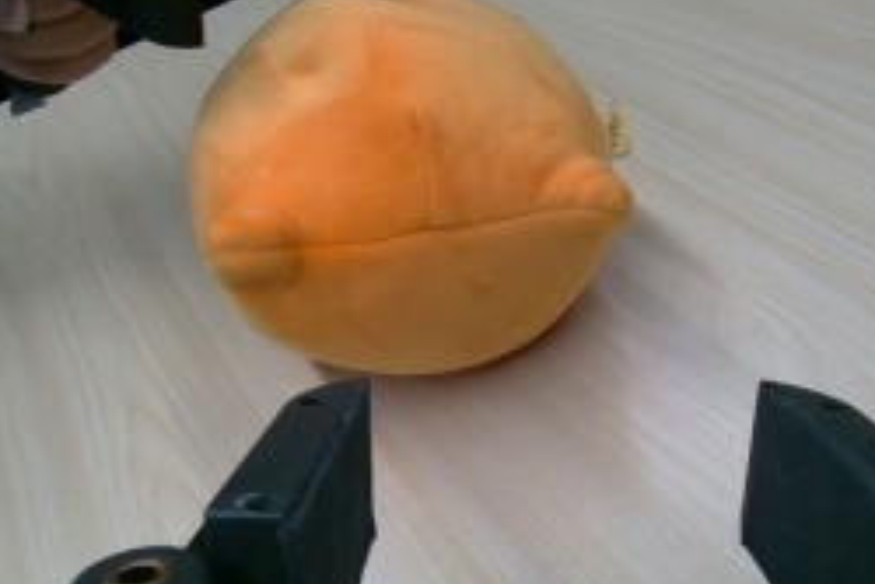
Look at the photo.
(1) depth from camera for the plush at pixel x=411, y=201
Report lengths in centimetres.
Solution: 19 cm
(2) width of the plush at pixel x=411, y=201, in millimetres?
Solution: 114 mm
